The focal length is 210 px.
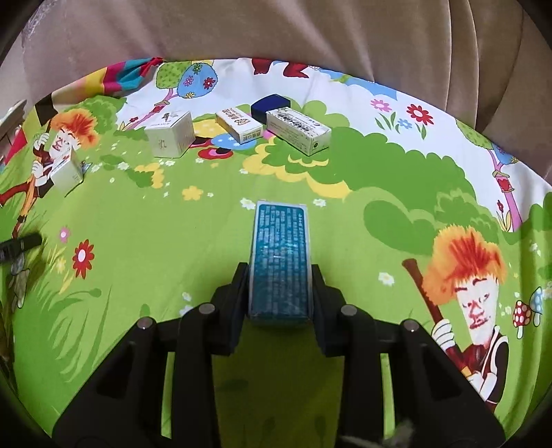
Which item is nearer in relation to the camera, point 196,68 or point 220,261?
point 220,261

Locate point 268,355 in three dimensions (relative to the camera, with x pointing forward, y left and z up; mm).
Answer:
(96, 5, -76)

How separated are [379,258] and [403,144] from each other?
0.17 metres

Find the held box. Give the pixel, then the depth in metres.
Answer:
(280, 258), 0.109 metres

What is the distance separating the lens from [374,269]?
130 millimetres

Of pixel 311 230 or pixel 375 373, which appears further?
pixel 311 230

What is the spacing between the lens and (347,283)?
125mm

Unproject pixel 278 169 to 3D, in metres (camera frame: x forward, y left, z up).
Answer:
(0.196, 0.000, 0.043)

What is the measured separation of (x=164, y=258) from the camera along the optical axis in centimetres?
13.2

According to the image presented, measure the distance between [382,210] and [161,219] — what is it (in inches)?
7.20

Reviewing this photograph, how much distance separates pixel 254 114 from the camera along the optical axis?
0.26 meters

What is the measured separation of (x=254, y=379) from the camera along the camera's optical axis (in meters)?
0.09

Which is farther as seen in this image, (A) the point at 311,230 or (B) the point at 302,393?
(A) the point at 311,230

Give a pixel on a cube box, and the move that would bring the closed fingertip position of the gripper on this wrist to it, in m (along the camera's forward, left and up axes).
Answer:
[169,134], offset (0.058, 0.114, 0.120)

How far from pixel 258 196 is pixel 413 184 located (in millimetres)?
155

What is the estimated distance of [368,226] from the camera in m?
0.15

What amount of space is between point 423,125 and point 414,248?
0.20 meters

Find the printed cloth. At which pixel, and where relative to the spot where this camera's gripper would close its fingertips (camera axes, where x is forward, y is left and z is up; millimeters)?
(172, 248), offset (9, 77, 13)

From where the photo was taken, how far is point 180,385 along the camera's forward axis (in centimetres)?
4.0

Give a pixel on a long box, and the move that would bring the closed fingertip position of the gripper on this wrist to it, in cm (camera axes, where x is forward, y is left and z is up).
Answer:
(298, 130), offset (7.3, -1.9, 12.3)

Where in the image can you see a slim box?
(238, 126)

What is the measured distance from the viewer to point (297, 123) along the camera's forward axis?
20.8 cm
